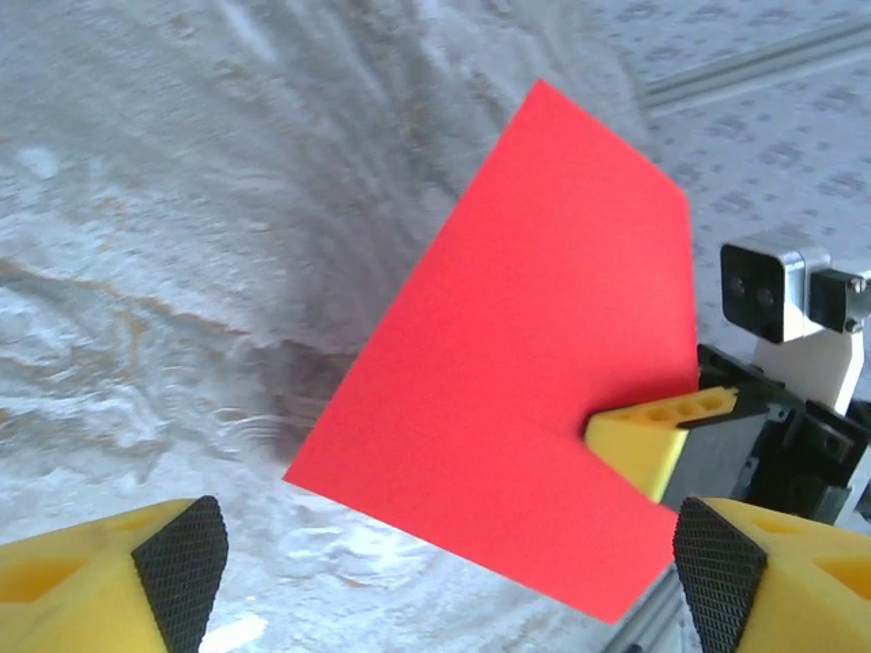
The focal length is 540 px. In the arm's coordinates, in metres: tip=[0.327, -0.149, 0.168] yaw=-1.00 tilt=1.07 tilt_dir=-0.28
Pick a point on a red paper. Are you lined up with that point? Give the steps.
Red paper: pixel (546, 312)
Where the gripper would land, going straight down: (93, 472)
Offset right in the image ≈ 0.111 m
Offset up in the image ≈ 0.060 m
Image right, in the arm's axes = (cos(yaw), sin(yaw)) = (cos(-1.00), sin(-1.00)) = (0.540, -0.841)
Image up, in the arm's axes = (-sin(yaw), cos(yaw)) = (0.841, 0.540)
Move = offset right * image right + offset up * image up = 0.111 * (0.540, -0.841) + 0.060 * (0.841, 0.540) = (0.110, -0.061) m
Goal = tip + move = (0.327, -0.149) + (0.110, -0.061) = (0.437, -0.210) m
Length of the move = sqrt(0.110^2 + (-0.061)^2) = 0.126 m
Lined up (within 0.02 m)? 0.126 >= 0.02, so no
